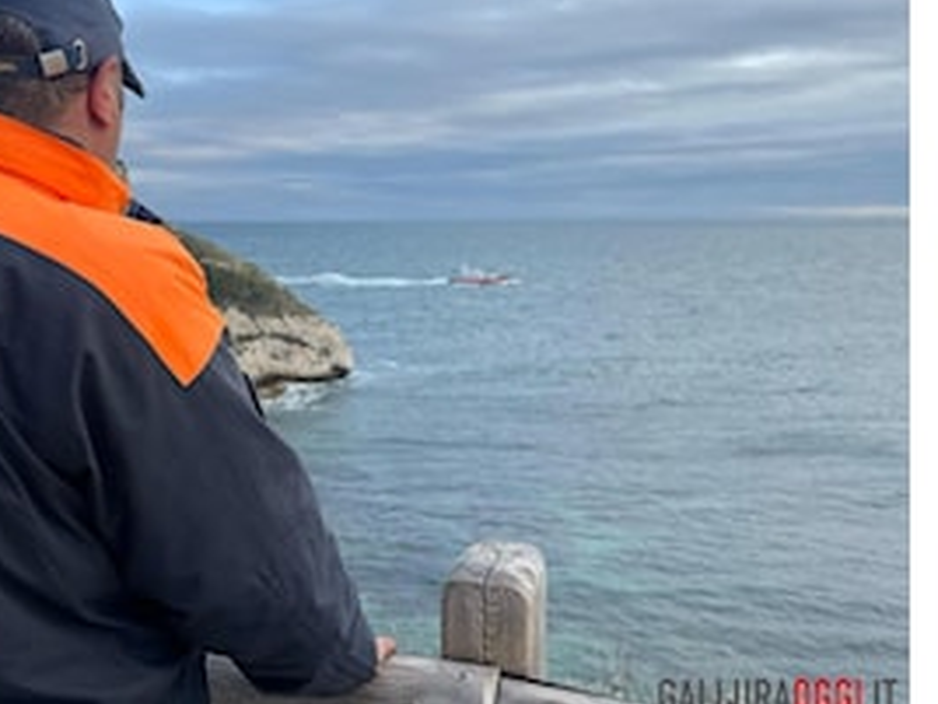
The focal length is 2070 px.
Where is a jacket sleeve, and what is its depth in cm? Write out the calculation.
Location: (229, 530)
Edges: (117, 376), (337, 691)
Span in the image = √((337 − 117)² + (691 − 376)²) = 384 px
True span ≈ 41.5 cm
Distance from the camera = focal length × true span ÷ span in the image = 2070 × 41.5 ÷ 384 = 223.7 cm
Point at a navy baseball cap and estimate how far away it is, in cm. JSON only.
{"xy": [40, 8], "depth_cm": 232.1}
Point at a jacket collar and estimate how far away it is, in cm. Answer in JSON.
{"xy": [12, 152], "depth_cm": 224.8}
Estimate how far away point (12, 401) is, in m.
2.15
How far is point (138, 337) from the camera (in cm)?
215.5
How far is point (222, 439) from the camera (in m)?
2.21
